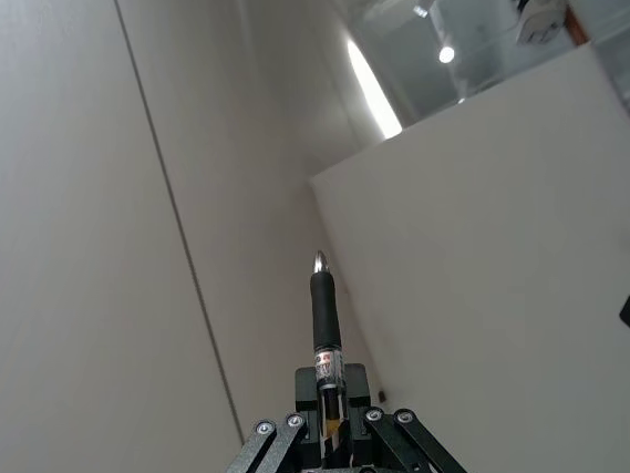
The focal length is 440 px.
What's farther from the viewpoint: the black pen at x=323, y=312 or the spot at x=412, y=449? The black pen at x=323, y=312 lies farther out.
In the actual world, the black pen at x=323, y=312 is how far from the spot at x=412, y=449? The distance is about 6.1 cm.
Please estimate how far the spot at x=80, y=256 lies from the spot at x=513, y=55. Just about 377.9 cm.
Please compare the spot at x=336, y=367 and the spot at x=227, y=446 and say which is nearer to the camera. The closer one is the spot at x=336, y=367.
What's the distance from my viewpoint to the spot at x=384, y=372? The camera is 84.0 cm from the spot at x=384, y=372.
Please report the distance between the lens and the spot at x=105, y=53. The spot at x=105, y=53 sits about 51.9 cm away.
